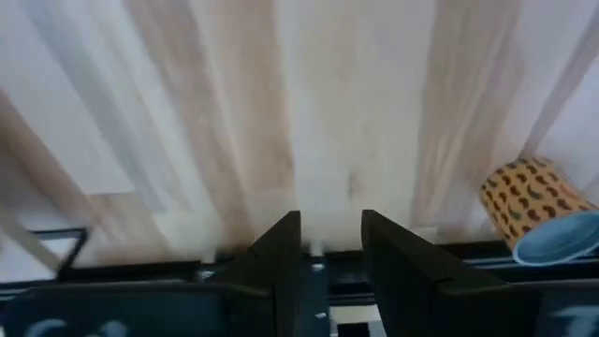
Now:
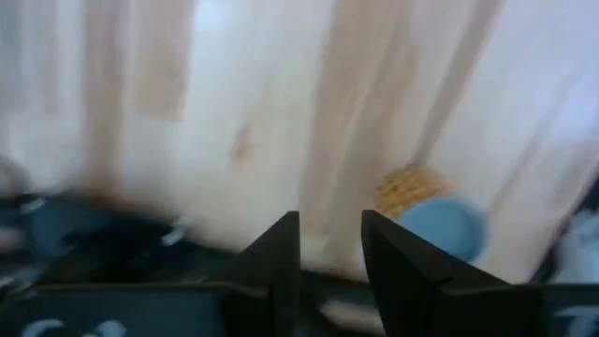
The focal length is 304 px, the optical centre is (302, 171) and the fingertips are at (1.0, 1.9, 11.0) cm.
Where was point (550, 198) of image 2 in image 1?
out of view
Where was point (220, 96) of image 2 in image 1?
[326, 159]
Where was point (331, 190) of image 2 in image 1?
[440, 199]
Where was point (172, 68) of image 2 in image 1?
[277, 152]
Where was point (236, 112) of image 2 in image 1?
[343, 166]
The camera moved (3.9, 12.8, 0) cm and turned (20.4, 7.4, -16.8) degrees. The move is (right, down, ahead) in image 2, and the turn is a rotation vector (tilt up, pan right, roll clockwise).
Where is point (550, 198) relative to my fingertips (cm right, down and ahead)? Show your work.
In image 1: out of view, so can't triangulate
Estimated depth ≈ 24.7 cm
Right of the camera ≈ 20.4 cm
Down from the camera ≈ 2.3 cm
Offset = (right, down, depth) - fingertips = (20.4, 2.3, 24.7) - (1.0, 1.9, 11.0) = (19.4, 0.4, 13.7) cm
Between the fingers? no
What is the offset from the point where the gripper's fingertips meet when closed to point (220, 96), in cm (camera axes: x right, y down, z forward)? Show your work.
In image 1: (326, 159)
Lens distortion: small
With the camera's turn undone = (326, 159) rotated by (-20.4, -7.4, 16.8) degrees = (273, 271)
Disparity in y = 271 - 96 = 175 px
Pixels from centre = 271 - 171 = 100 px
Depth = (focal length × move down - pixels from centre × move ahead) / disparity = (304 × 12.8 - 100 × 0) / 175 = (3891.2 - 0) / 175 = 3891.2 / 175 = 22.2 cm
Right of the camera = (x - centre x) × depth / focal length = (220 - 302) × 22.2 / 304 = -6.0 cm
Down from the camera = (y - centre y) × depth / focal length = (96 - 171) × 22.2 / 304 = -5.5 cm
Offset = (right, down, depth) - fingertips = (-6.0, -5.5, 22.2) - (1.0, 1.9, 11.0) = (-7.0, -7.4, 11.2) cm
Between the fingers? no
